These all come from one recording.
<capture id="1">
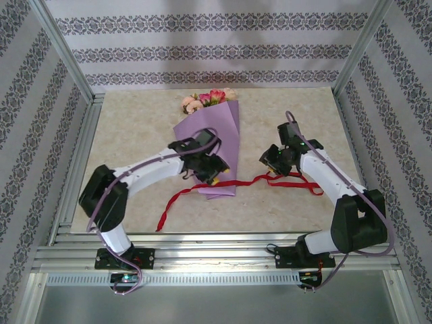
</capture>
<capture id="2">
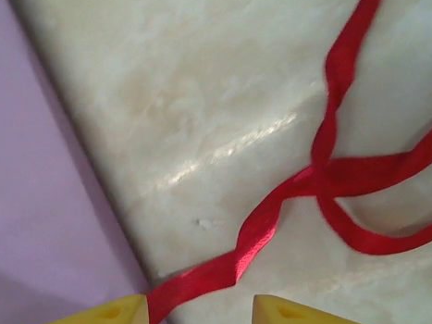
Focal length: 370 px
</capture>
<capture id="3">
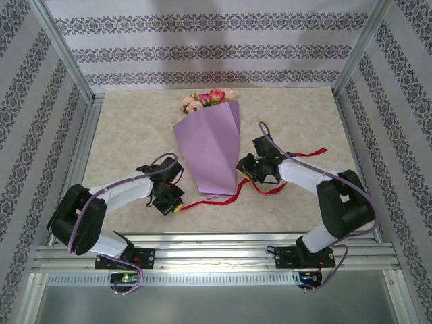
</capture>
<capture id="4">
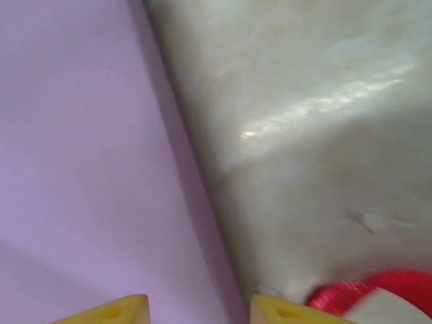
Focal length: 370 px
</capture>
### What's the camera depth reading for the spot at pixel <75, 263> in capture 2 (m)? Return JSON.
{"estimate_m": 0.221}

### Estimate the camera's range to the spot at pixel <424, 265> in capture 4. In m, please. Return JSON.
{"estimate_m": 0.105}

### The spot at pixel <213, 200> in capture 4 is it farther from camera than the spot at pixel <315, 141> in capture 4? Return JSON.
{"estimate": true}

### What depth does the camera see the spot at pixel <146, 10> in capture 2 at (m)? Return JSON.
{"estimate_m": 0.180}

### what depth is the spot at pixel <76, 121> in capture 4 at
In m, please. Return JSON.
{"estimate_m": 0.156}

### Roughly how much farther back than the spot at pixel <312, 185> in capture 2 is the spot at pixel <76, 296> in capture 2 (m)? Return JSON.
{"estimate_m": 0.060}

